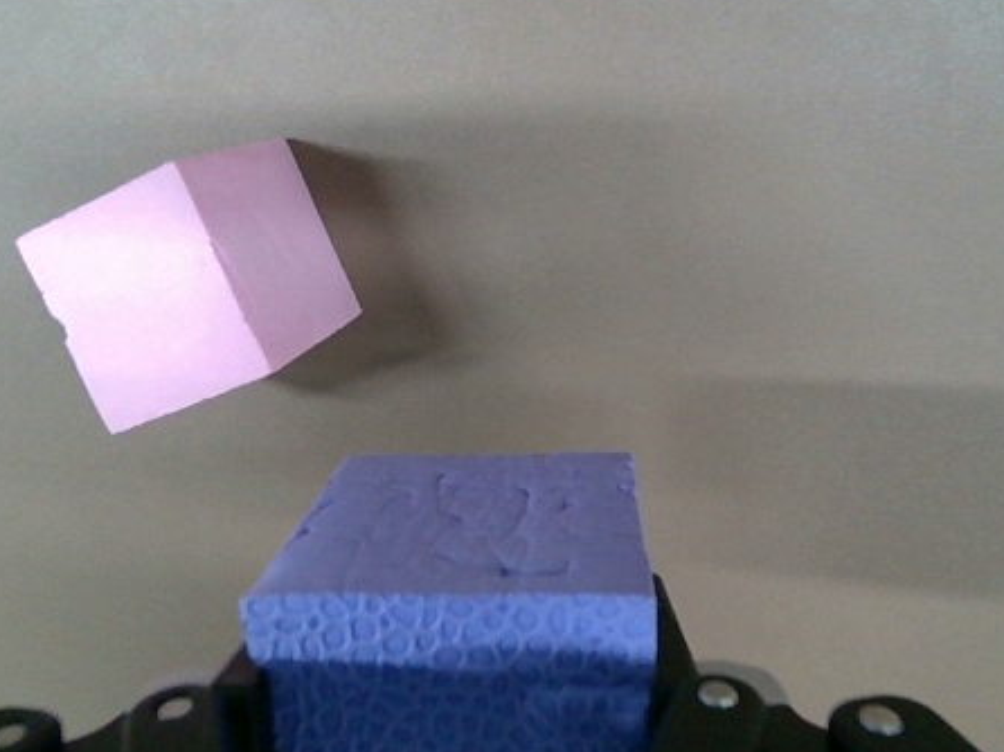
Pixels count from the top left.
- Hey, which is nearer the camera, the pink block located at (x=194, y=278) or the purple block located at (x=449, y=627)?
- The purple block.
- the pink block located at (x=194, y=278) broader than 5 cm
Reply YES or NO.
- YES.
